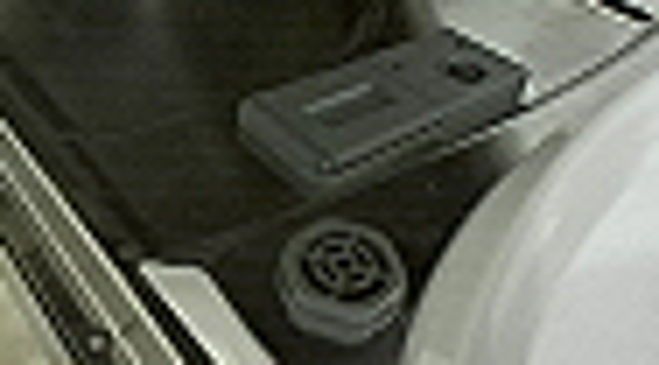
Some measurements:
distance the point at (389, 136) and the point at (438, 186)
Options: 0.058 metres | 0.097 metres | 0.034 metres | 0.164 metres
0.058 metres
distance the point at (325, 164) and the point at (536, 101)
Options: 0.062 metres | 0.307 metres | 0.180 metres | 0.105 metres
0.180 metres
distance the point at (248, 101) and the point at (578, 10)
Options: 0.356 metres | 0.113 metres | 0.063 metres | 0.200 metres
0.356 metres
